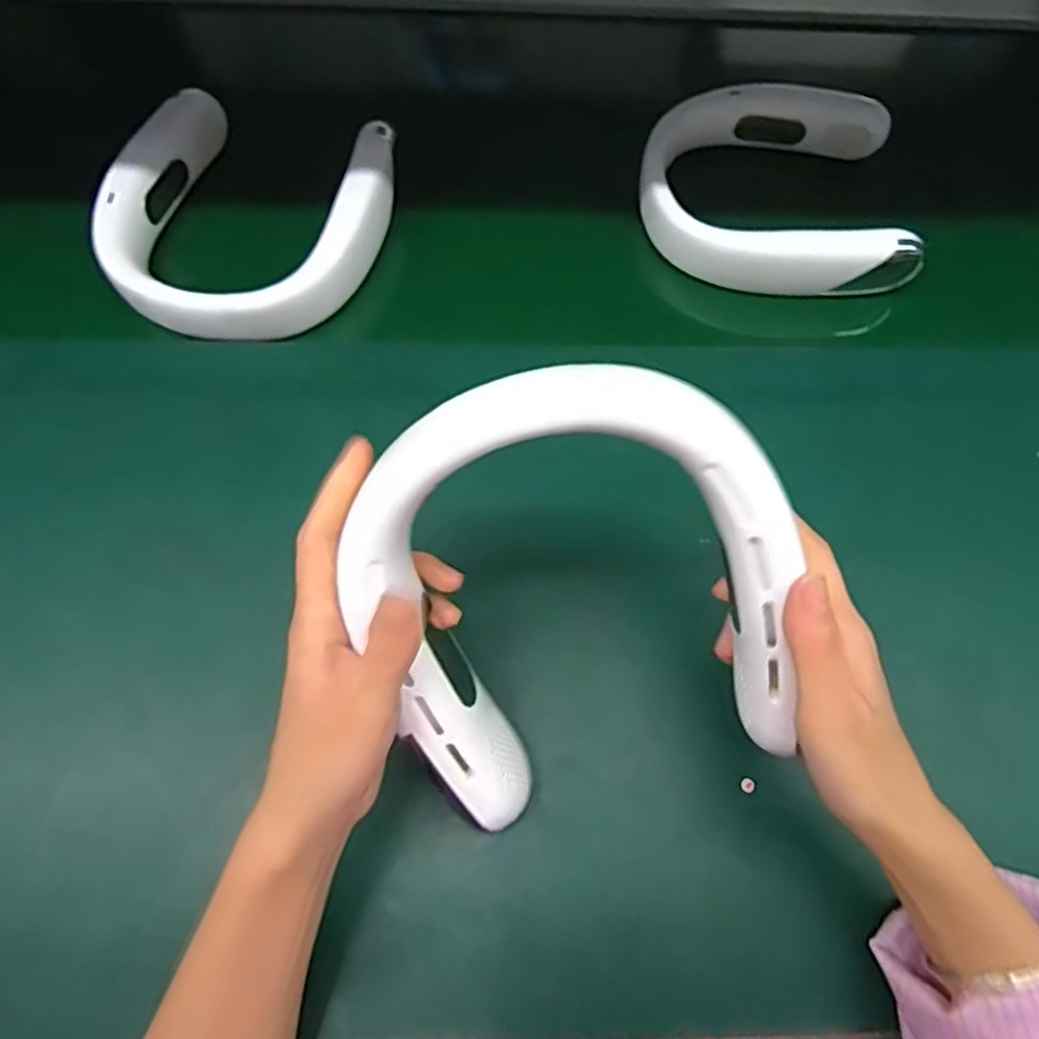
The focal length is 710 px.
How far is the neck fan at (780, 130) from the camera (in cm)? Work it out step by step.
Edge pixels: (649, 241), (923, 241)
Actual size ≈ 21.4 cm
Size in pixels = 923 − 649 = 274 px
Depth = focal length × actual size ÷ size in pixels = 710 × 21.4 ÷ 274 = 55.5 cm
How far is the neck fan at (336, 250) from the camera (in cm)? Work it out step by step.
Edge pixels: (90, 218), (392, 218)
Actual size ≈ 21.9 cm
Size in pixels = 392 − 90 = 302 px
Depth = focal length × actual size ÷ size in pixels = 710 × 21.9 ÷ 302 = 51.5 cm
